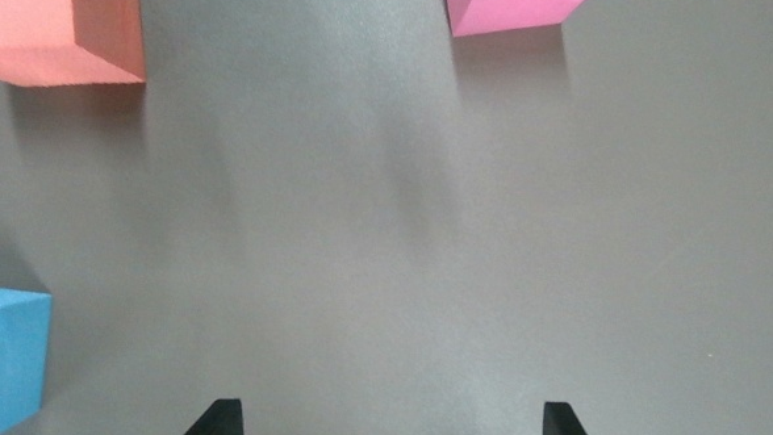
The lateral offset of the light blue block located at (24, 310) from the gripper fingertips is 17.8 centimeters to the left.
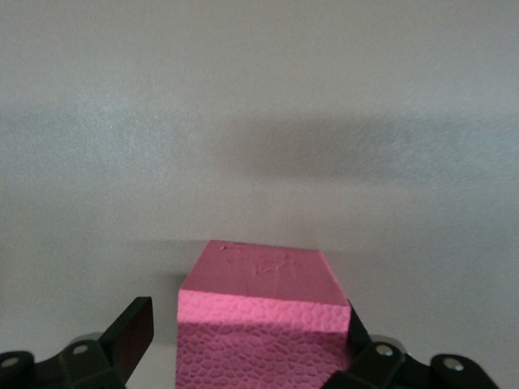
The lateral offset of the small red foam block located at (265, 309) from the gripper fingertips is 1.2 centimeters to the right.
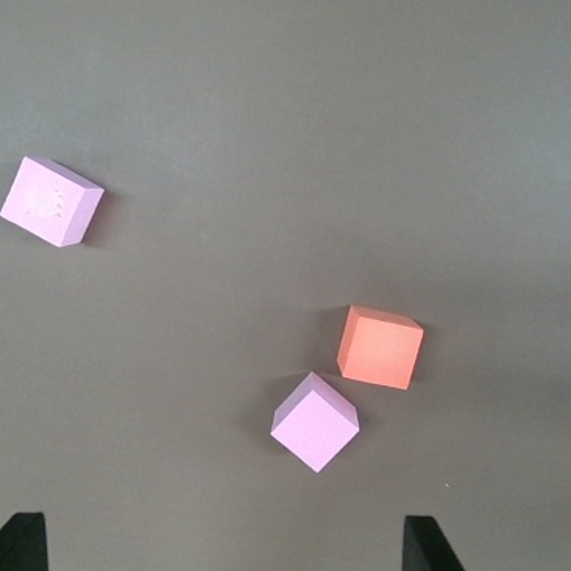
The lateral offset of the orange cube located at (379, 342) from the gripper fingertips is 11.8 centimeters to the right.
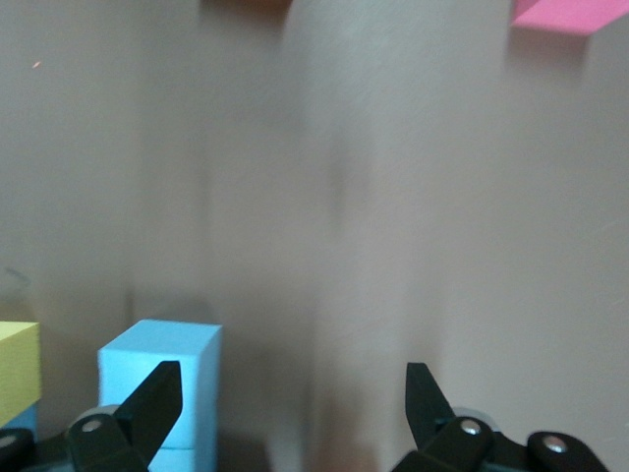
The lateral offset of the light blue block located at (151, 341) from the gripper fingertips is 9.6 centimeters to the left.
